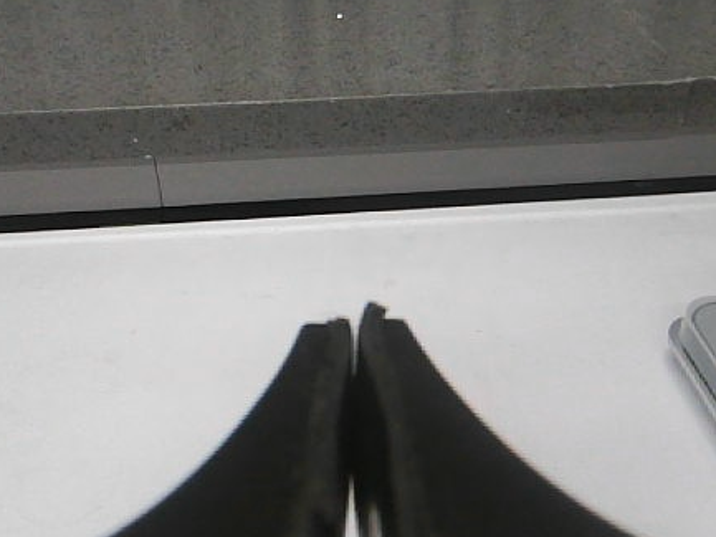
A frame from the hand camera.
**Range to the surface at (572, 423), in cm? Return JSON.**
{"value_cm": 44.0}

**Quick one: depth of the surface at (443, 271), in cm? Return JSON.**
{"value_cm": 54.5}

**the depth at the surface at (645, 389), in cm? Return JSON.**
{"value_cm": 46.0}

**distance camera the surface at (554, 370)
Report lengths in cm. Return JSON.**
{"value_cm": 47.1}

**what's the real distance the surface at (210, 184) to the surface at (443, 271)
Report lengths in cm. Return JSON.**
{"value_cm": 18.0}

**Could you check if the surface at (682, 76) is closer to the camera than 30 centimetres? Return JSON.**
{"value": false}

